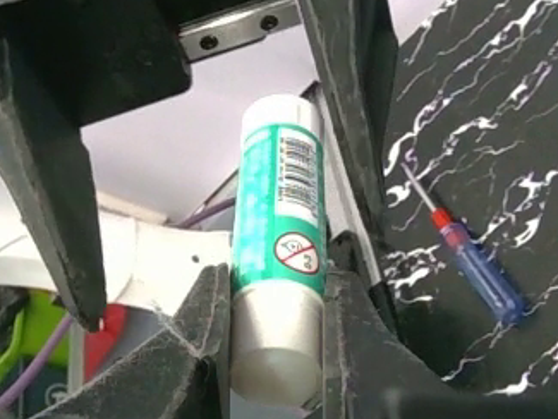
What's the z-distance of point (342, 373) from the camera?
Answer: Around 9.0 centimetres
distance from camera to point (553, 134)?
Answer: Around 55.8 centimetres
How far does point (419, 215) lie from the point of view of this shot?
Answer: Around 64.4 centimetres
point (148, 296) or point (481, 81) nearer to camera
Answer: Point (148, 296)
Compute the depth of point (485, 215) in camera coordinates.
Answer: Around 58.5 centimetres
